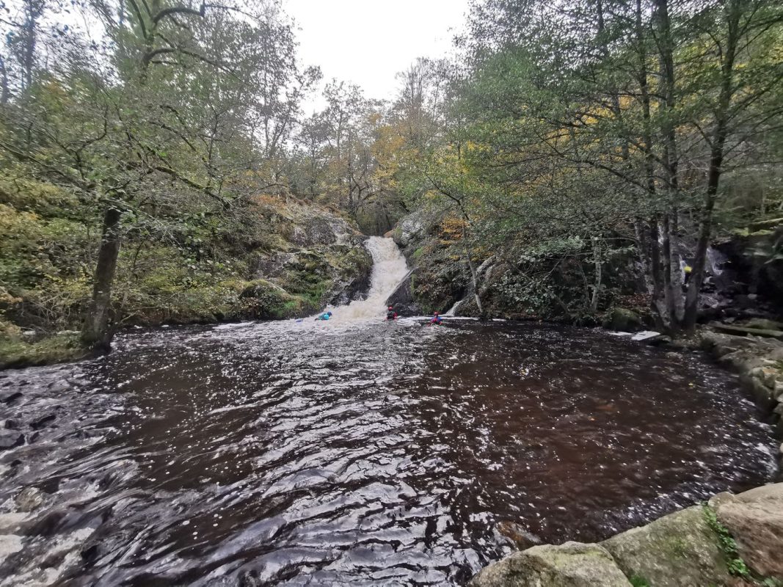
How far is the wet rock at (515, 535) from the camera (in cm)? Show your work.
Edge pixels: (498, 522), (532, 546)
True span ~ 35.7 cm
Apparent span = sqrt((532 - 498)**2 + (546 - 522)**2) = 42 px
Focal length ~ 320 px
Depth = focal length * true span / apparent span = 320 * 35.7 / 42 = 272.0 cm
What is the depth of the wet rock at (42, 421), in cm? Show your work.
Edge pixels: (30, 427), (56, 415)
True span ~ 40.6 cm
Apparent span = sqrt((56 - 30)**2 + (427 - 415)**2) = 29 px
Depth = focal length * true span / apparent span = 320 * 40.6 / 29 = 448.0 cm
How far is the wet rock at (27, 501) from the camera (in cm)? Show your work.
Edge pixels: (14, 498), (43, 498)
True span ~ 27.2 cm
Apparent span = 43 - 14 = 29 px
Depth = focal length * true span / apparent span = 320 * 27.2 / 29 = 300.1 cm
